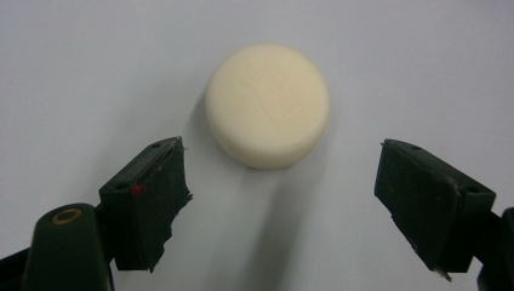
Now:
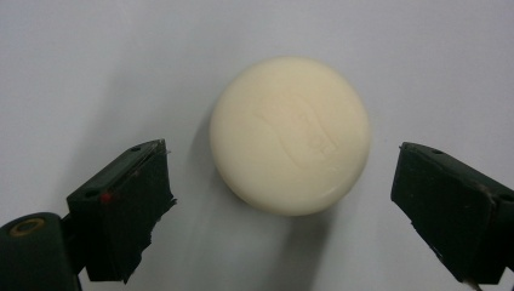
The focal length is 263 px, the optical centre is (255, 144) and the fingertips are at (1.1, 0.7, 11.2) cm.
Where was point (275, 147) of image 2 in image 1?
[255, 106]
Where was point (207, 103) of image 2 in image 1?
[204, 84]
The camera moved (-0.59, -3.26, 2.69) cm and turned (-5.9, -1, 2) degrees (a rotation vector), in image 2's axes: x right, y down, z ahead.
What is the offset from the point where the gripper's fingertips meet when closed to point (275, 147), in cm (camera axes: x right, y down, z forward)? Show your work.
Same point in image 1: (255, 106)
Lens distortion: small
With the camera's turn undone = (255, 106) rotated by (5.9, 1, -2) degrees = (258, 78)
Disparity in y = 78 - 147 = -69 px
Pixels from centre = 78 - 144 = -66 px
Depth = (focal length × move down - pixels from centre × move ahead) / disparity = (263 × (-3.26) - (-66) × 2.69) / (-69) = (-857.38 - (-177.54)) / (-69) = -679.84 / (-69) = 9.9 cm
Right of the camera = (x - centre x) × depth / focal length = (275 - 255) × 9.9 / 263 = 0.8 cm
Down from the camera = (y - centre y) × depth / focal length = (147 - 144) × 9.9 / 263 = 0.1 cm
Offset = (right, down, depth) - fingertips = (0.8, 0.1, 9.9) - (1.1, 0.7, 11.2) = (-0.3, -0.6, -1.3) cm
Would the fingertips close on that exact spot? yes
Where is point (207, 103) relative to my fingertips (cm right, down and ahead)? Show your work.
Same point in image 1: (204, 84)
Lens distortion: small
With the camera's turn undone = (204, 84) rotated by (5.9, 1, -2) degrees = (205, 57)
Disparity in y = 57 - 103 = -46 px
Pixels from centre = 57 - 144 = -87 px
Depth = (focal length × move down - pixels from centre × move ahead) / disparity = (263 × (-3.26) - (-87) × 2.69) / (-46) = (-857.38 - (-234.03)) / (-46) = -623.35 / (-46) = 13.6 cm
Right of the camera = (x - centre x) × depth / focal length = (207 - 255) × 13.6 / 263 = -2.5 cm
Down from the camera = (y - centre y) × depth / focal length = (103 - 144) × 13.6 / 263 = -2.1 cm
Offset = (right, down, depth) - fingertips = (-2.5, -2.1, 13.6) - (1.1, 0.7, 11.2) = (-3.6, -2.8, 2.4) cm
Would the fingertips close on that exact spot? no
